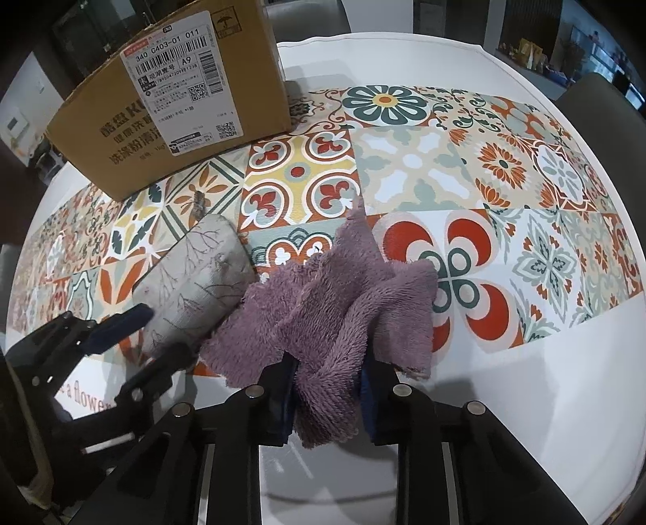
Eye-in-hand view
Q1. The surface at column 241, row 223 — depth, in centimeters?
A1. 16.9 cm

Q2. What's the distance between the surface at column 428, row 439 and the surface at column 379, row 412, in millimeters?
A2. 20 mm

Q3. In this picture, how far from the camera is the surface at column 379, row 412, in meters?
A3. 0.072 m

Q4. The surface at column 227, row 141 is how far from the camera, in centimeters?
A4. 19.0 cm

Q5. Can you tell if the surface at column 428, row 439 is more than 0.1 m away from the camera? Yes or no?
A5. no

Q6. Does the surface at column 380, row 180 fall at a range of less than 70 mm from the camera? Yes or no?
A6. no

